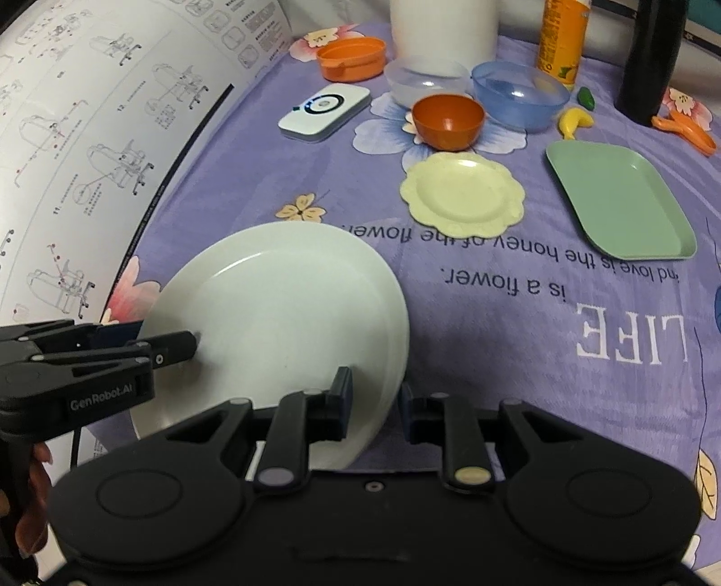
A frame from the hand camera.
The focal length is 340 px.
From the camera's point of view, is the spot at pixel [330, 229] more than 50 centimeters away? no
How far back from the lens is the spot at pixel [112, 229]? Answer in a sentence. The distance between the lens and the spot at pixel [112, 229] is 27.6 centimeters.
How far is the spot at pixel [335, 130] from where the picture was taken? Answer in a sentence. The range from the camera to the spot at pixel [335, 130] is 30.4 centimeters.
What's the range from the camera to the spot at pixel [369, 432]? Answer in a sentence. The z-distance from the camera to the spot at pixel [369, 432] is 14.0 centimeters.
